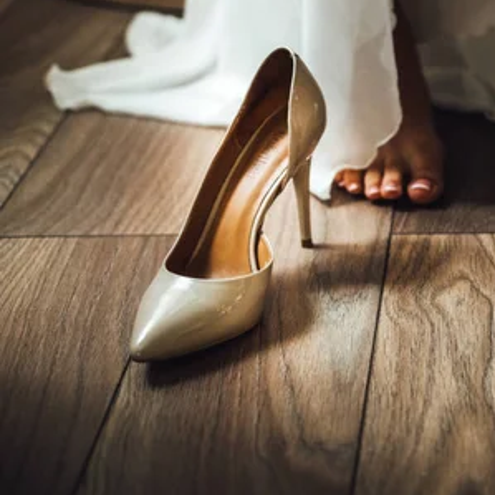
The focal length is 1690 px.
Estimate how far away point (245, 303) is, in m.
1.006
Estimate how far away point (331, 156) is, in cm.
115.3
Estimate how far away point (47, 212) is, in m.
1.149
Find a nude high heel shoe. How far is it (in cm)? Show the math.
Position in the image: (234, 217)
Opposite edges: (171, 356), (303, 65)
Size in pixels = sqrt((303 - 171)^2 + (356 - 65)^2) = 320 px
Physical size ≈ 20.0 cm
Distance = focal length * physical size / size in pixels = 1690 * 20.0 / 320 = 105.6 cm
